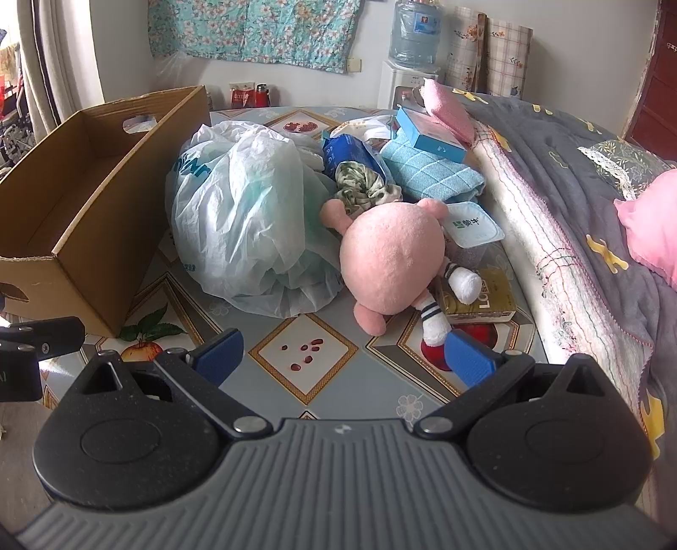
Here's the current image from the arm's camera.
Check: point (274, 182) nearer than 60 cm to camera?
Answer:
Yes
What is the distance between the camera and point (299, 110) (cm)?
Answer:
64.5 cm
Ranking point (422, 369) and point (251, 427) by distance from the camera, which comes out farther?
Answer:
Point (422, 369)
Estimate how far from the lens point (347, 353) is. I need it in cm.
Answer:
26.6 cm
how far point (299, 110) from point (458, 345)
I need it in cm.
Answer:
65.7 cm
